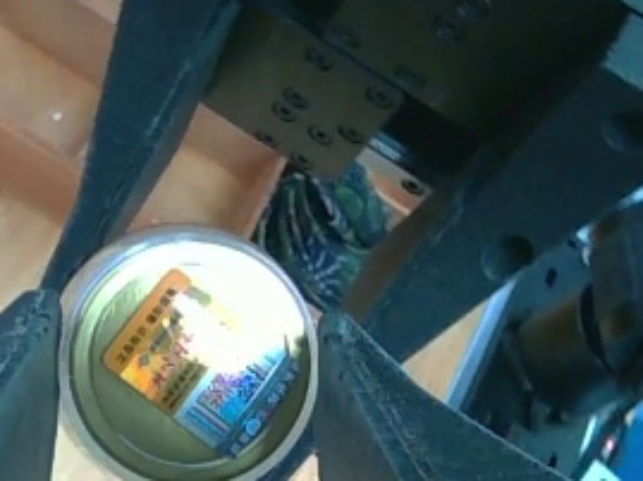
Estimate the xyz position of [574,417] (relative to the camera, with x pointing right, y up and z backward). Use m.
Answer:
(0.134, -0.095, -0.526)

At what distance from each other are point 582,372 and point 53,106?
0.303 metres

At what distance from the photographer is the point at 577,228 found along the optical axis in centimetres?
16.8

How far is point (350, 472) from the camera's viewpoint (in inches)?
4.51

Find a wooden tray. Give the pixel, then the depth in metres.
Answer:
(1, 56), 0.465 metres

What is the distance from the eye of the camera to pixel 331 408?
0.131 m

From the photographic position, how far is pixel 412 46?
0.178m

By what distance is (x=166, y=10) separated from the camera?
0.163 meters

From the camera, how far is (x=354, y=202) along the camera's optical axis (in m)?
0.443

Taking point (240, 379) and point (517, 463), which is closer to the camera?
point (517, 463)

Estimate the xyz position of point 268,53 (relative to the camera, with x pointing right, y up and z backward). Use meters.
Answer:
(-0.011, 0.040, -0.199)

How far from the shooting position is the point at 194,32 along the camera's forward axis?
0.164 metres

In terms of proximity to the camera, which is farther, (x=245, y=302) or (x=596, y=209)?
(x=596, y=209)

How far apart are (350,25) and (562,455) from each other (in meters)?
0.402

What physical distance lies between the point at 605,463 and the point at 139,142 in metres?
0.452

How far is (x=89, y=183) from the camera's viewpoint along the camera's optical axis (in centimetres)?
17.6

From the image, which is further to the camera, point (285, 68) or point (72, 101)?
point (72, 101)

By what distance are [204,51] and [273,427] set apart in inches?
2.78
